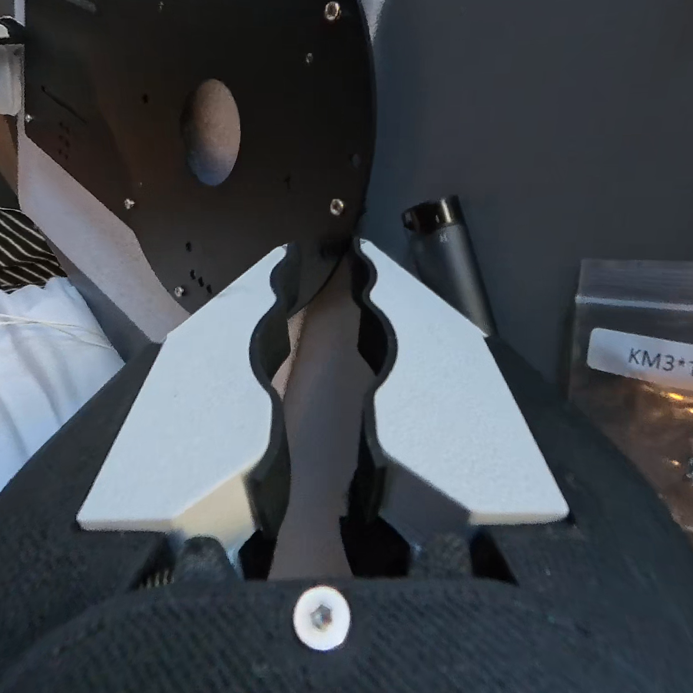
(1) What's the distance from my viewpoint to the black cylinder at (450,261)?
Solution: 12.7 centimeters
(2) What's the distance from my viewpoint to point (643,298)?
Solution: 11.1 centimeters
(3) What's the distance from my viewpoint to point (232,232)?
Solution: 18.2 centimeters
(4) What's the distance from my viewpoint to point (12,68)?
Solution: 29.0 centimeters
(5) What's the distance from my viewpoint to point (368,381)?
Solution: 17.3 centimeters
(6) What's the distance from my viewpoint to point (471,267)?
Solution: 12.8 centimeters
